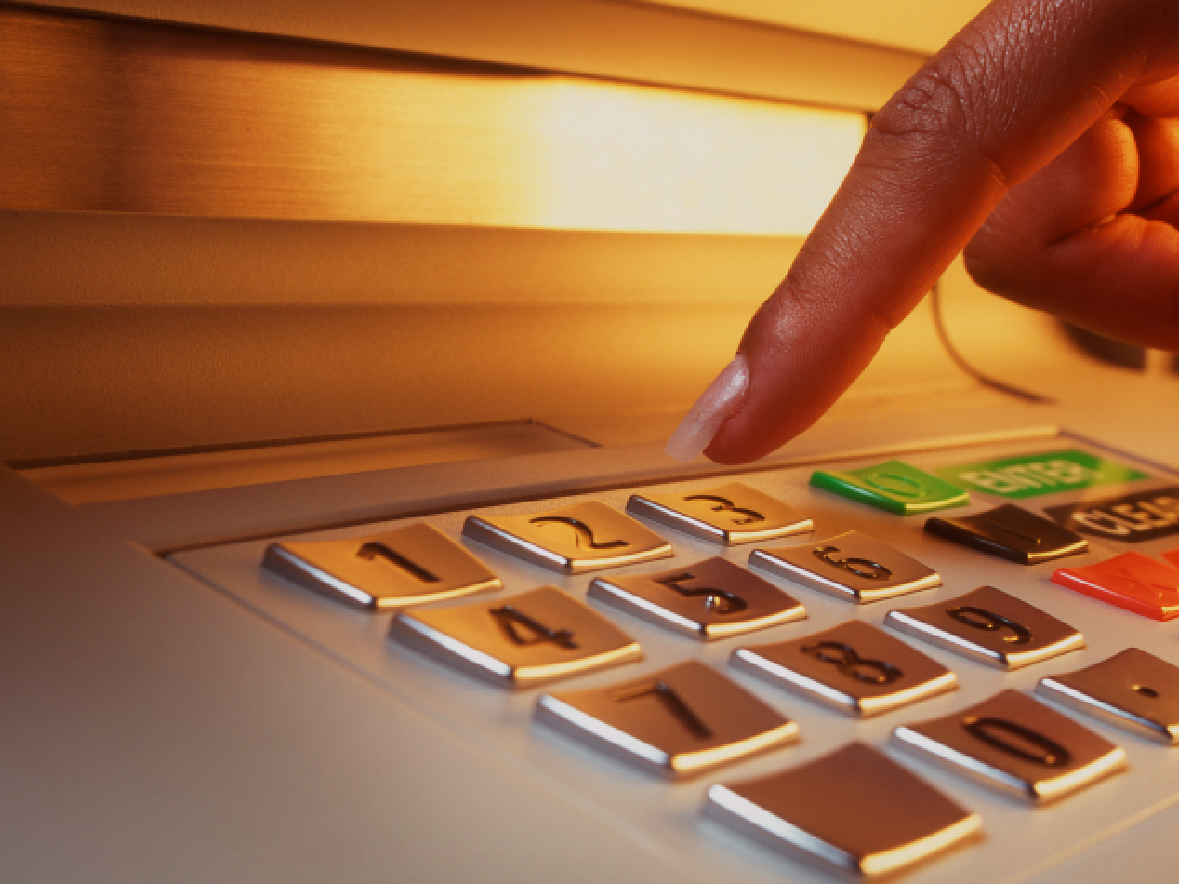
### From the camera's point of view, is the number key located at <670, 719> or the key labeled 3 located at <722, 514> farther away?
the key labeled 3

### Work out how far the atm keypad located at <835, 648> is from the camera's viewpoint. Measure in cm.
~17.7 cm

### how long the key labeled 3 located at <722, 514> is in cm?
~2.1 cm

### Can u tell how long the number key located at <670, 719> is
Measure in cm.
~2.3 cm

